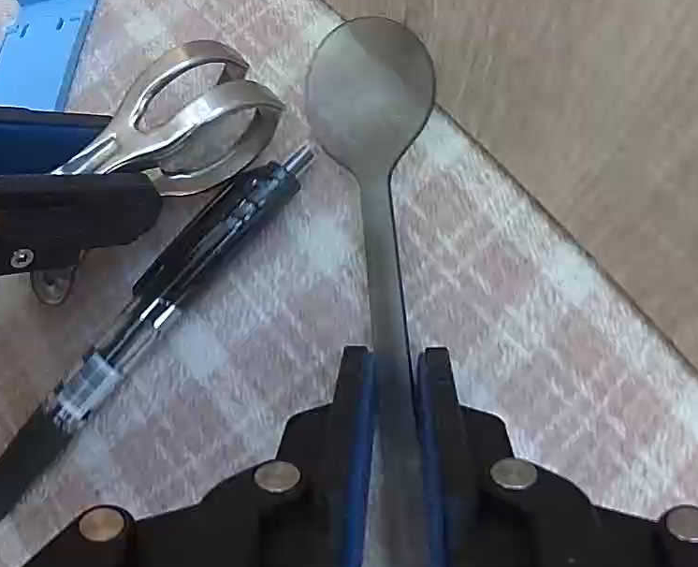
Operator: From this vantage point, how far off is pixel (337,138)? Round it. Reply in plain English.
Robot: It's 13 centimeters away.
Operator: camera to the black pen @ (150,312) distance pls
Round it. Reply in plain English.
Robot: About 13 centimeters.
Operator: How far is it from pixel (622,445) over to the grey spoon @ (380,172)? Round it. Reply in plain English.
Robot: The distance is about 8 centimeters.
